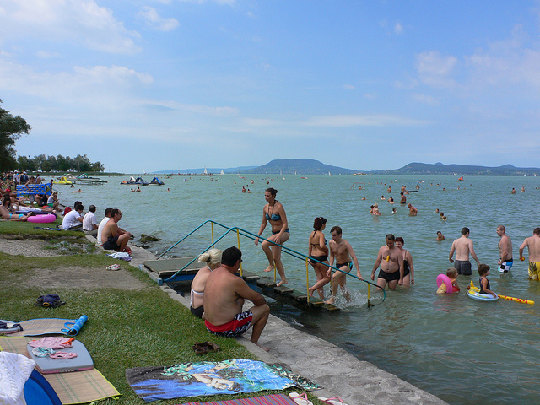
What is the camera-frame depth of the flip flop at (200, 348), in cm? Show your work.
Edge pixels: (192, 348), (207, 348)
Real size parallel to the image plane ≈ 19.7 cm
Size in pixels = 207 - 192 = 15 px
Focal length ≈ 390 px
Depth = focal length × real size / size in pixels = 390 × 19.7 / 15 = 512.2 cm
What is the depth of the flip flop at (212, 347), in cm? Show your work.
Edge pixels: (203, 344), (220, 350)
Real size parallel to the image plane ≈ 24.1 cm
Size in pixels = √((220 - 203)² + (350 - 344)²) = 18 px
Depth = focal length × real size / size in pixels = 390 × 24.1 / 18 = 522.2 cm
